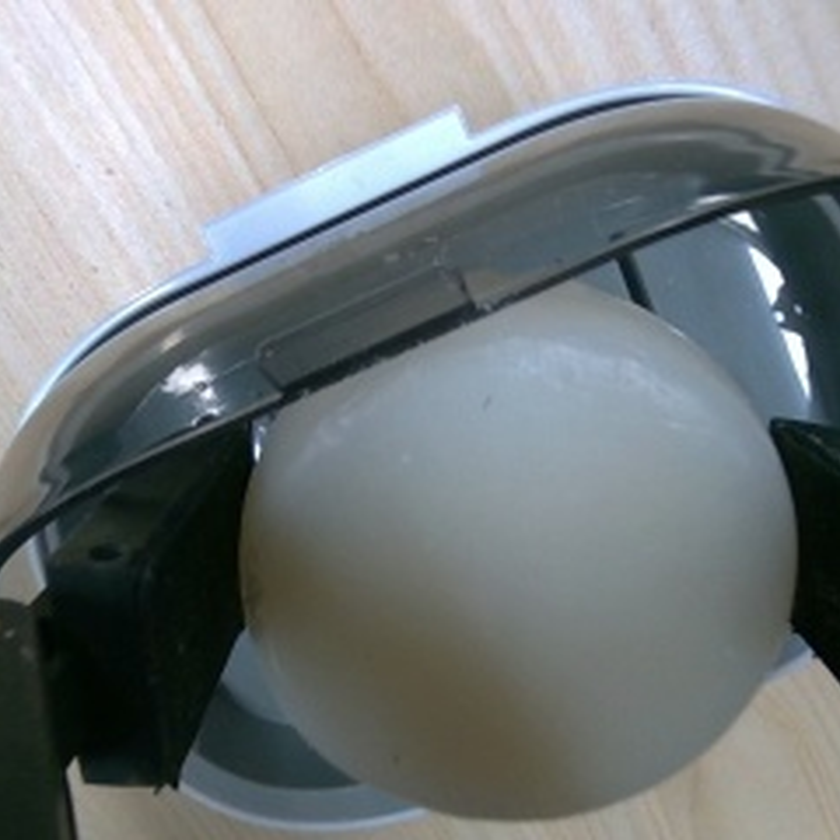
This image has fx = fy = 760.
gripper aperture needed for the pale rounded soap bar? No need to be exact.

2 in

How far does the pale rounded soap bar lie from the point of view of this shot? No need to be exact.

3 in

